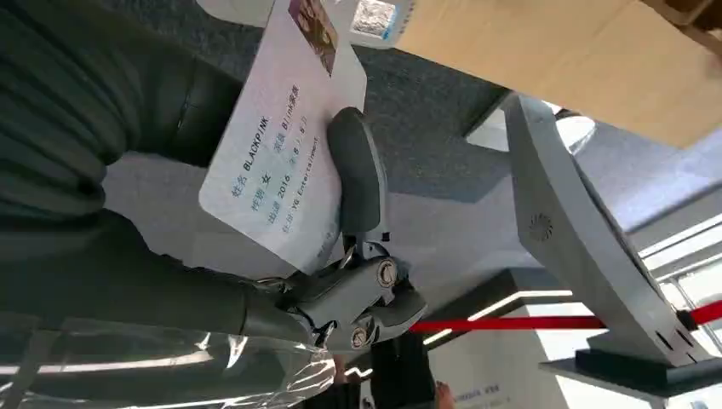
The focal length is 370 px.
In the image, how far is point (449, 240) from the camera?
2.372 meters

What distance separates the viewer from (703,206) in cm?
262.2

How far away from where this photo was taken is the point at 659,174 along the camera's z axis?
7.216 feet

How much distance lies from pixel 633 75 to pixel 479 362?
3285mm

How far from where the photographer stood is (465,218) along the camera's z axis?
84.98 inches

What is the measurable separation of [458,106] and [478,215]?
946mm

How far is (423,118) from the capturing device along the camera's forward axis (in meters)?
1.404

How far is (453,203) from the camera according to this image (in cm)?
199.3

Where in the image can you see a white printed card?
[277,146]

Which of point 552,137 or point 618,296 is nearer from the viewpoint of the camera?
point 618,296

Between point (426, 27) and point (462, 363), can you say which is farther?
point (462, 363)

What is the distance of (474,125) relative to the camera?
147.3cm

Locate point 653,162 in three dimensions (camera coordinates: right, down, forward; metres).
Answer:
(1.653, -0.254, 2.064)

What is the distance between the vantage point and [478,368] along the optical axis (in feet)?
10.450

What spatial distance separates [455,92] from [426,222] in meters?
0.951

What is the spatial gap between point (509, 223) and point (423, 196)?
2.586 ft

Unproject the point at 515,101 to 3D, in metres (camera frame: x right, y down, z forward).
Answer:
(0.587, -0.401, 1.398)

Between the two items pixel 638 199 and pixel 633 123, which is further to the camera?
pixel 638 199
